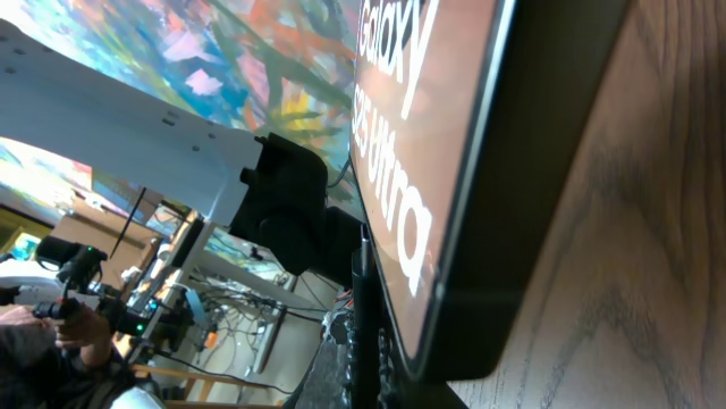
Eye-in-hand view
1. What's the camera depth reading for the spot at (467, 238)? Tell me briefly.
Maybe 3.9 centimetres.
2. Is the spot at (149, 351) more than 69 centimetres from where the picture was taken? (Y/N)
Y
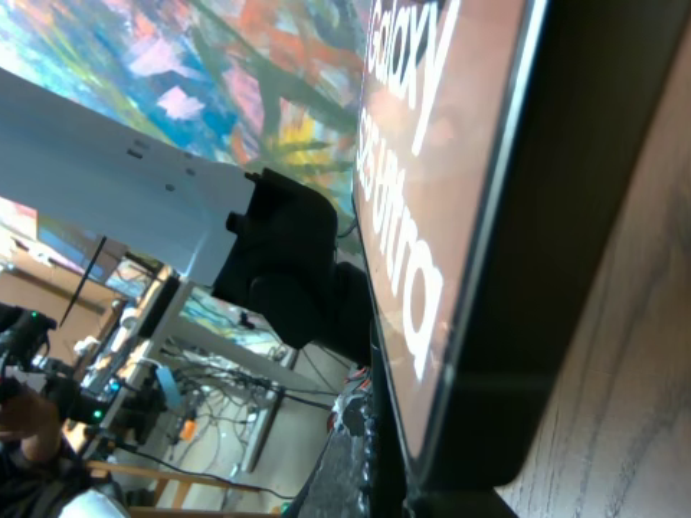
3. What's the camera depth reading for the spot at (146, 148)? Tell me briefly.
Maybe 26.9 centimetres.
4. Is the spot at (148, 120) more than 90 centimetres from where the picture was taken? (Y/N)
Y
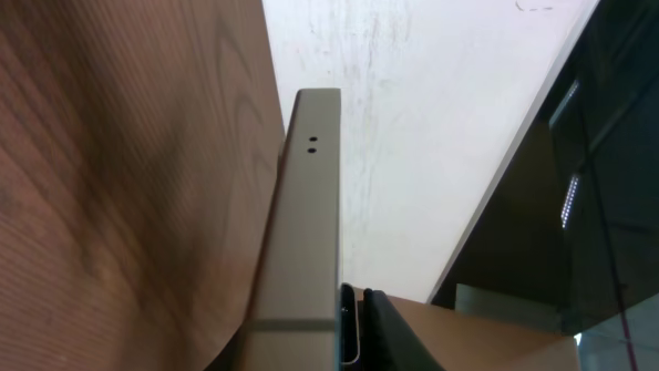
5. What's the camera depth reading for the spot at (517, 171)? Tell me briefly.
Maybe 56.1 centimetres.
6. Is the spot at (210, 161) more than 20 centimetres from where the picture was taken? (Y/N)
Y
